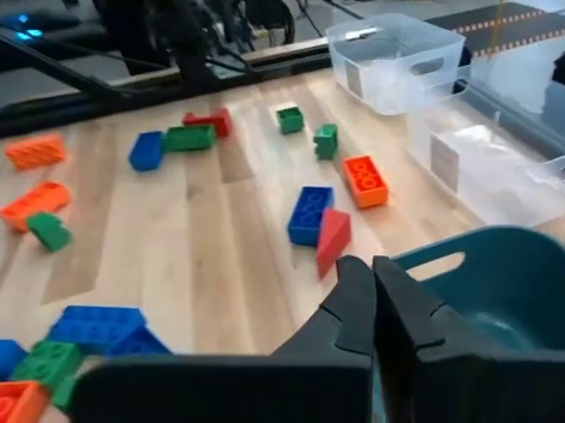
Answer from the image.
Left or right of the gripper: the blue brick located at (91, 326)? Answer: left
How far are the gripper fingertips from the teal bin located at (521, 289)? Answer: 20.5 cm
What's the forward offset of the red block located at (335, 225) from the fingertips along the tool axis? Answer: 22.4 cm
How far must the jaws travel forward to reach the level of the blue brick located at (91, 326)? Answer: 15.0 cm
How far must I translate sideways so my jaws align with the red block located at (335, 225)? Answer: 0.7 cm to the left
